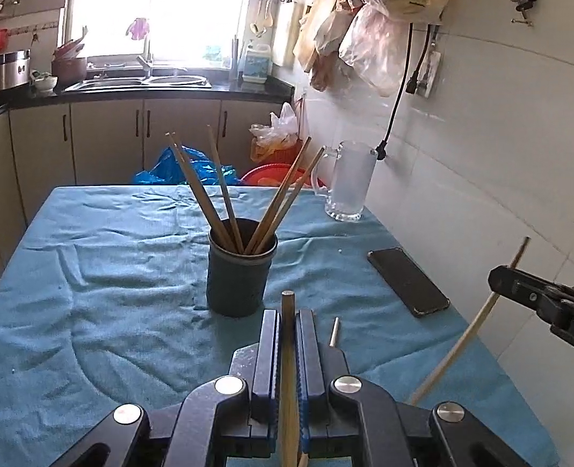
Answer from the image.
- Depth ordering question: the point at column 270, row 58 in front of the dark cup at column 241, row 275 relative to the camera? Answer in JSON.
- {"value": false}
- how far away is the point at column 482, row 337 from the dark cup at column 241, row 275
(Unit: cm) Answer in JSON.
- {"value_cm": 51.9}
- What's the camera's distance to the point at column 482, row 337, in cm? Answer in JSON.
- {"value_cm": 56.5}
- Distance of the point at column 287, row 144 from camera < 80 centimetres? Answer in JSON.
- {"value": false}
